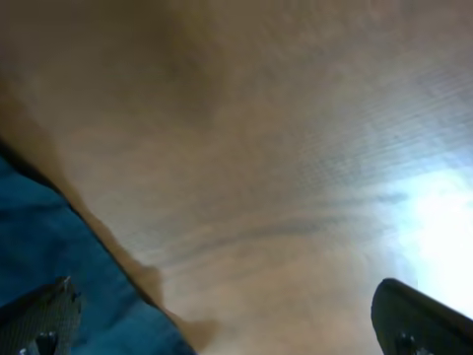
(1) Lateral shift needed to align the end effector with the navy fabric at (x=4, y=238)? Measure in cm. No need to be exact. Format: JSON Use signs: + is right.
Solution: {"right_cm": -14}
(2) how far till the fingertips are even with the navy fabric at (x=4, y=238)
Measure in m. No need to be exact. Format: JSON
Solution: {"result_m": 0.09}
